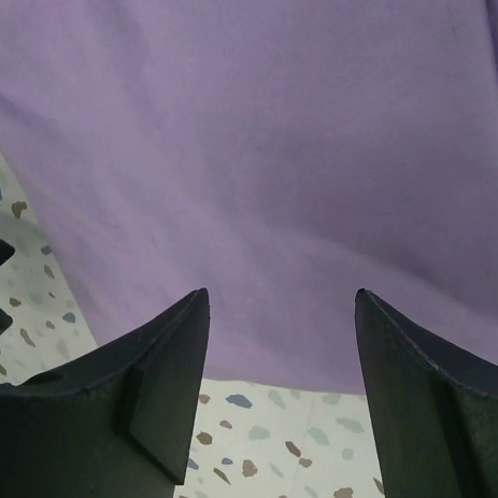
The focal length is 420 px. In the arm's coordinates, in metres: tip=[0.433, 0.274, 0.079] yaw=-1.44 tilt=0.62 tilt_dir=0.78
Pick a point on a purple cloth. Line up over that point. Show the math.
Purple cloth: at (284, 145)
Where the gripper would land: (323, 249)
Gap right in the image ≈ -0.017 m
Gap up in the image ≈ 0.045 m
Image right, in the arm's axes = (cos(yaw), sin(yaw)) = (cos(-1.44), sin(-1.44)) = (0.130, -0.991)
Image up, in the arm's axes = (-sin(yaw), cos(yaw)) = (0.991, 0.130)
Move = gap right × image right + gap up × image up = -0.017 × (0.130, -0.991) + 0.045 × (0.991, 0.130) = (0.042, 0.023) m
Goal = tip + move = (0.433, 0.274) + (0.042, 0.023) = (0.475, 0.297) m
Distance to move = √(0.042² + 0.023²) = 0.048 m
Lined up already (within 0.02 m)? 0.048 ≥ 0.02, so no
